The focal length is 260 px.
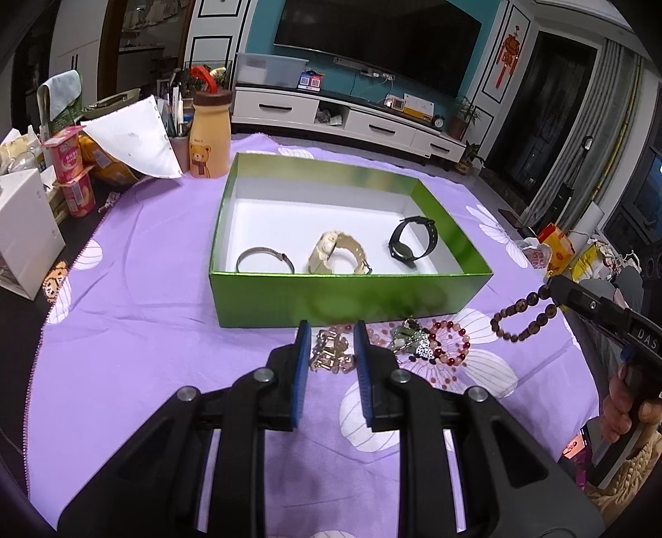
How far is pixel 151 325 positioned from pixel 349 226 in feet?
0.91

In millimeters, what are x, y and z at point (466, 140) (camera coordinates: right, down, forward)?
(1420, -1285, 2172)

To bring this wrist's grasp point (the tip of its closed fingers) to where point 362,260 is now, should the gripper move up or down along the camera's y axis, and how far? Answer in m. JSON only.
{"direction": "up", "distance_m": 0.038}

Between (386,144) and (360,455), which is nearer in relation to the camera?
(360,455)

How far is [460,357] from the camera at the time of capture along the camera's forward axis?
238mm

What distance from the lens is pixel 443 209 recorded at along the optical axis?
31.8 centimetres

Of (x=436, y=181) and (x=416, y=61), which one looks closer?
(x=436, y=181)

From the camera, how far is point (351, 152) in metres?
1.81

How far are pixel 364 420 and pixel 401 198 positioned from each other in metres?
0.33

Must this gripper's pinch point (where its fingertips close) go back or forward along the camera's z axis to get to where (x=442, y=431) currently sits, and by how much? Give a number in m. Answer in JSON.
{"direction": "back", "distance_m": 0.078}

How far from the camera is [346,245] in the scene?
0.970 ft

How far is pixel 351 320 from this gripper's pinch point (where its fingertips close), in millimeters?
108

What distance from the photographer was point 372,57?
1527mm

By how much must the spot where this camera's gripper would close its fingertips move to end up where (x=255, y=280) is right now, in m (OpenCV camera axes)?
(-0.050, -0.023, 0.034)

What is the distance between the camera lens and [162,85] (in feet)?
7.34

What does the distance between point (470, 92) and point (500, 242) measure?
7.658 ft

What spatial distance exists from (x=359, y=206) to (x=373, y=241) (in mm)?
75

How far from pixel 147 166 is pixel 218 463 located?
0.37 meters

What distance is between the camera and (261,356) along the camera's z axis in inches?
7.69

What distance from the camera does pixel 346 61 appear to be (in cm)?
157.1

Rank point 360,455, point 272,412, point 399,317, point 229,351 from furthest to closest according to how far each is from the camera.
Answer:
point 399,317 > point 229,351 > point 360,455 > point 272,412

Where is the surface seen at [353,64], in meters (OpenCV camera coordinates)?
(0.185, -1.605, 1.595)

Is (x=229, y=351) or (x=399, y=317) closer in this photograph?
(x=229, y=351)

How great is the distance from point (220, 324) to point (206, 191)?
0.23 metres

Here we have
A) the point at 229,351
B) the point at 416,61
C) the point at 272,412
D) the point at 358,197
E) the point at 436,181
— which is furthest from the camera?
the point at 416,61

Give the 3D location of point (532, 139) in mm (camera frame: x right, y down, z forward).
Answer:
(2314, -1415, 1965)

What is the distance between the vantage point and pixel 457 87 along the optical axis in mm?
1741
